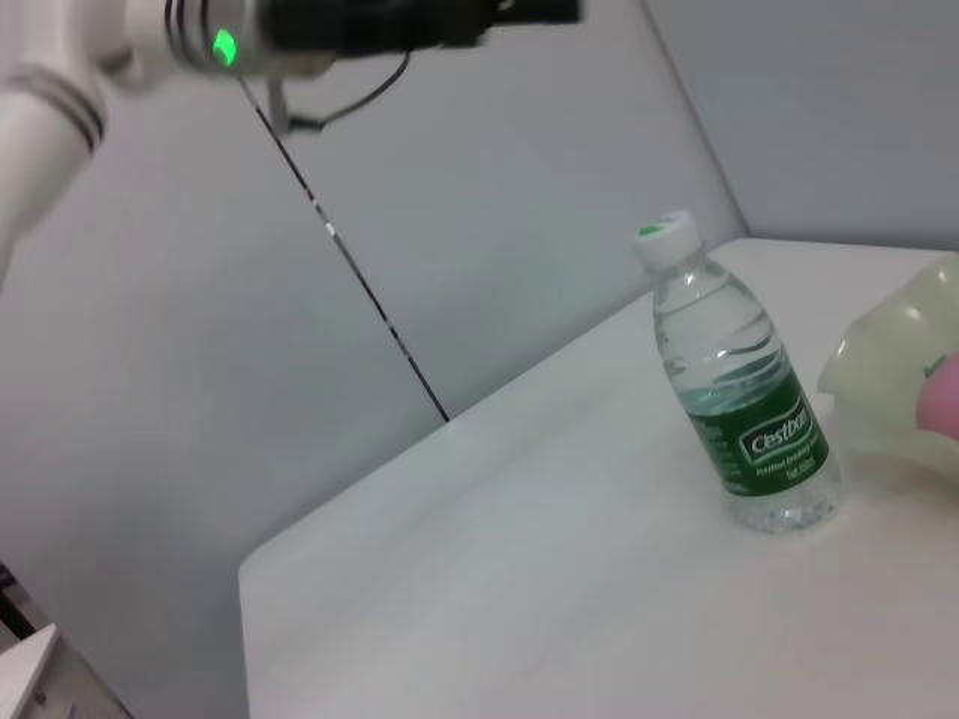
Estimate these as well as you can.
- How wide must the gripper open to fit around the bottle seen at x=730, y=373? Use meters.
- about 0.058 m
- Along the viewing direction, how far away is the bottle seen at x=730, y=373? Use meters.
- about 0.452 m
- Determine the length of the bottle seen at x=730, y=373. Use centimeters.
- about 17.7 cm
